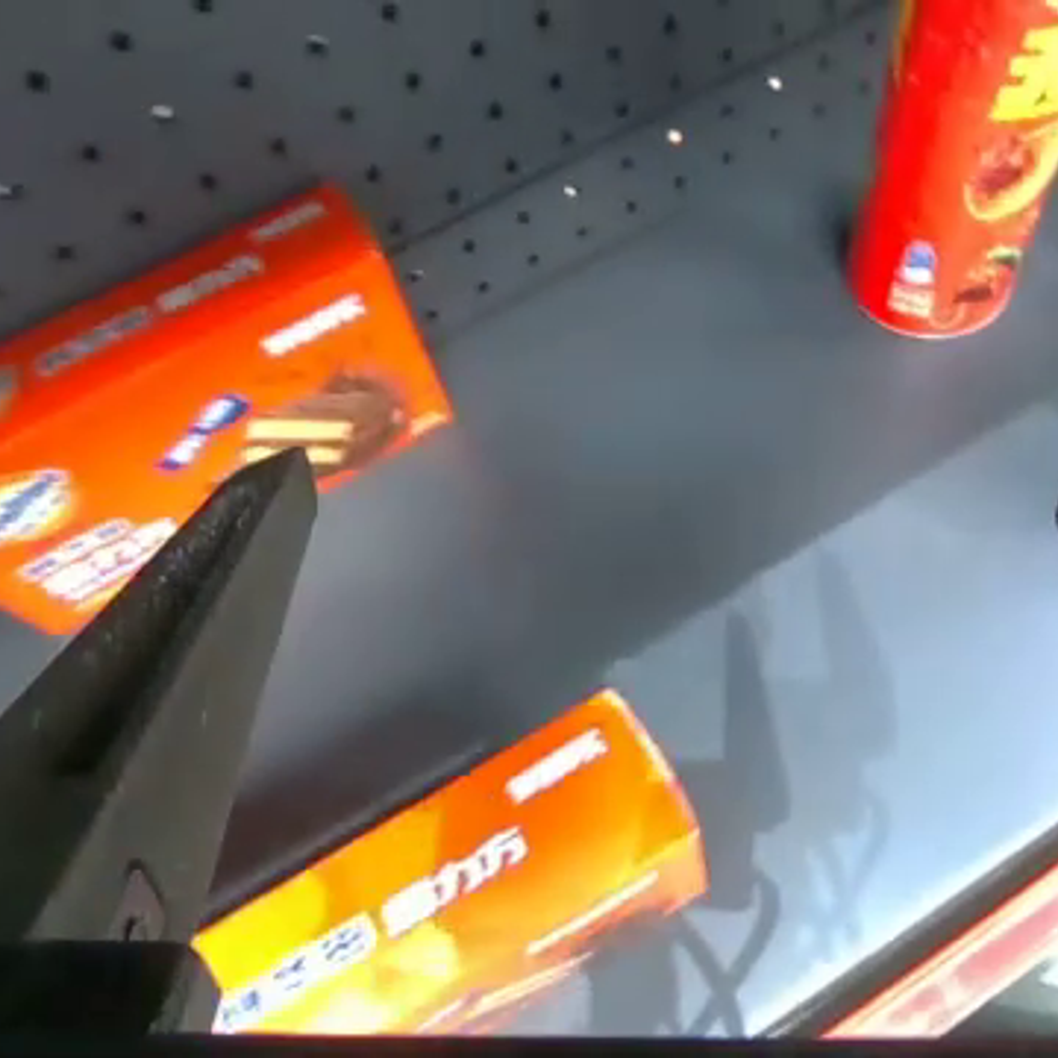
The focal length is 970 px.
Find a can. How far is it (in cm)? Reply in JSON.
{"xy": [994, 57], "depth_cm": 27.6}
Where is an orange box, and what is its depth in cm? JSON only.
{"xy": [27, 471], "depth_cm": 29.9}
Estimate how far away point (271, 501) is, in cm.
10.8
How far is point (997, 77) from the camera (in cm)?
28.1
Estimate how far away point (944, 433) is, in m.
0.365
